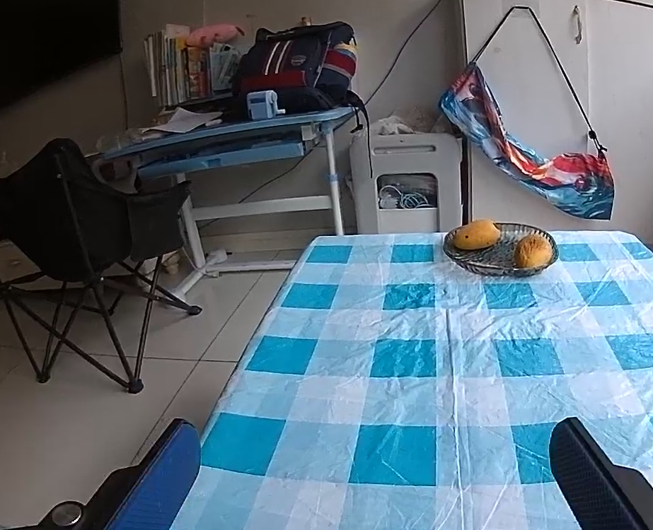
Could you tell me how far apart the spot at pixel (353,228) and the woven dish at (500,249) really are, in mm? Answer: Roughly 999 mm
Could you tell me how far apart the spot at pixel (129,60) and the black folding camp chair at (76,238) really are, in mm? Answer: Roughly 1101 mm
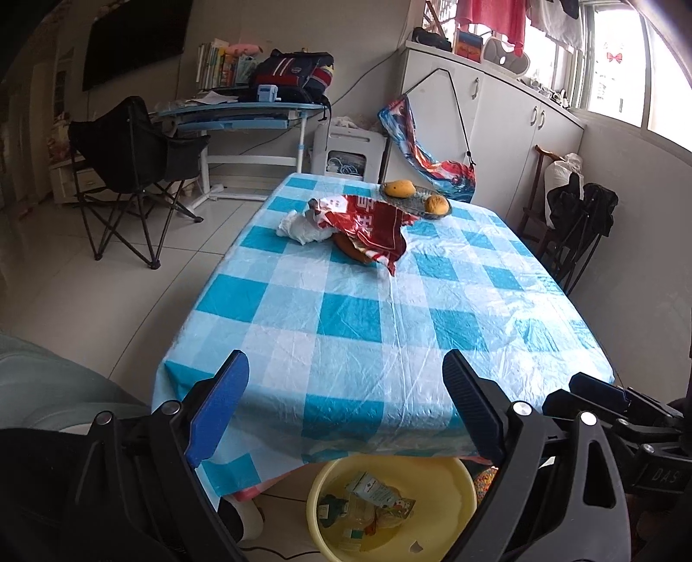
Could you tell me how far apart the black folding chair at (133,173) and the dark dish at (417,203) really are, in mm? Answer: Roughly 874 mm
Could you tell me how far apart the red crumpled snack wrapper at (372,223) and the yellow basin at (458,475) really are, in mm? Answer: Roughly 358 mm
